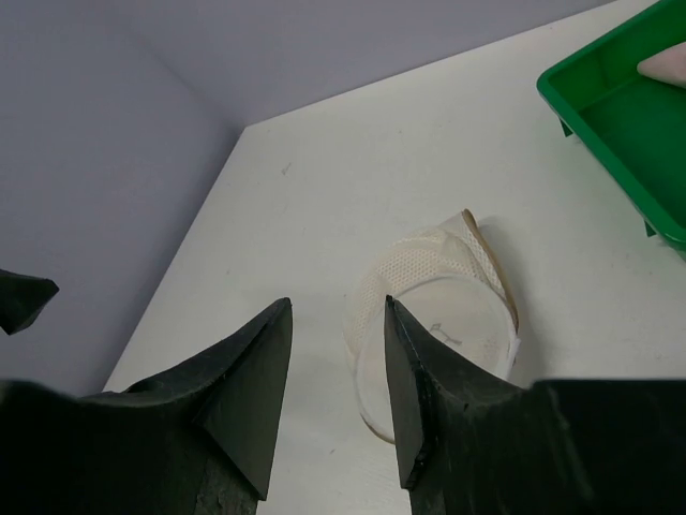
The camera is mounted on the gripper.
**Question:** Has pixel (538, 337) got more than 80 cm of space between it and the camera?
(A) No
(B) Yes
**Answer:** (A) No

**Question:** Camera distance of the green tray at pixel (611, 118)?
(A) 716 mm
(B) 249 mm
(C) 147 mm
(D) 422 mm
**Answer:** (D) 422 mm

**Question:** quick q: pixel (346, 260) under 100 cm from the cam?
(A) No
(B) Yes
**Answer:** (B) Yes

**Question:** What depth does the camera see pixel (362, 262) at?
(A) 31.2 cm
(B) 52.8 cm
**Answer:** (B) 52.8 cm

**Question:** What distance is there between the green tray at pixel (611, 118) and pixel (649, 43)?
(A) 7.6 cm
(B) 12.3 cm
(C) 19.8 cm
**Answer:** (A) 7.6 cm

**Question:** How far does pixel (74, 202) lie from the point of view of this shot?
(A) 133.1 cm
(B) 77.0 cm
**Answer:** (B) 77.0 cm

